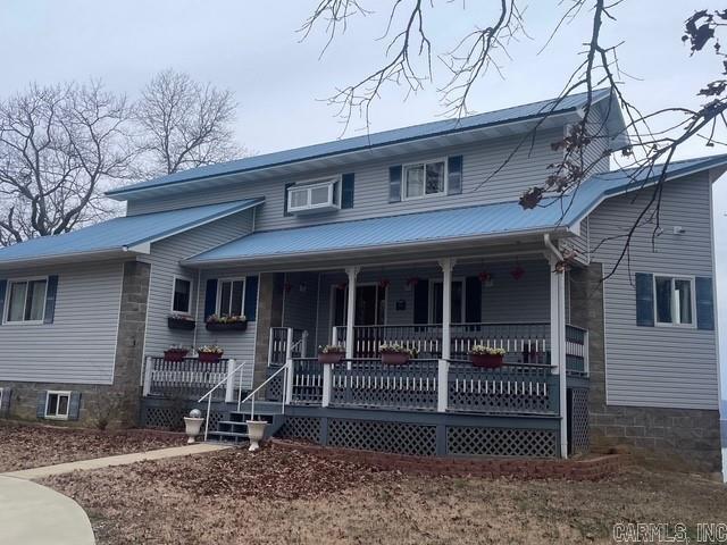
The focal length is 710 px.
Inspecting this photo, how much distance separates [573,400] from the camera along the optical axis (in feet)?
43.0

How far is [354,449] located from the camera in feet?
41.9

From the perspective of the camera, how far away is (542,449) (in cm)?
1177

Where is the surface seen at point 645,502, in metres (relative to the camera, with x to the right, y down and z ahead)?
(3.80, 3.09, 9.55)

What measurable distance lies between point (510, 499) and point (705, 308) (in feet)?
24.9

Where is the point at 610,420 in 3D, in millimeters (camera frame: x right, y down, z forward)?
(4897, 2938, 14086)

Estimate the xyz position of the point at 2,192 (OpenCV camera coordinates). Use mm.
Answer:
(-17636, -3916, 34750)

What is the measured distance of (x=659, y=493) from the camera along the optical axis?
34.8 feet

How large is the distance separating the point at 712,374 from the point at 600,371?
223cm

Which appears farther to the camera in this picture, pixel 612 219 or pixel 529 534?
pixel 612 219

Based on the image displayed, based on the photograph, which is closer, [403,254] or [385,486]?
[385,486]

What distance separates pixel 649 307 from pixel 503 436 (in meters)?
4.67

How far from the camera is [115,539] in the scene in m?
6.73

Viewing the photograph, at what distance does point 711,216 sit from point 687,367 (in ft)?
10.7

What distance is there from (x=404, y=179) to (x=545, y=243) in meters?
5.95

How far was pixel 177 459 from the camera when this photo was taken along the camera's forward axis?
1145 cm

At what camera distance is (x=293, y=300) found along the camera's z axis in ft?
56.7

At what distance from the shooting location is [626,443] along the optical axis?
14023 mm

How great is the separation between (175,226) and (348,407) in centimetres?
695

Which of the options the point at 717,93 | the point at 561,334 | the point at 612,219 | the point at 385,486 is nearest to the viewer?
the point at 717,93

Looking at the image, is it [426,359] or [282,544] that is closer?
[282,544]

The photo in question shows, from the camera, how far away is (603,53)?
4.89m

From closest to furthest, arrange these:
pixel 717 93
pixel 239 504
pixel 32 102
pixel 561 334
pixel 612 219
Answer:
pixel 717 93, pixel 239 504, pixel 561 334, pixel 612 219, pixel 32 102
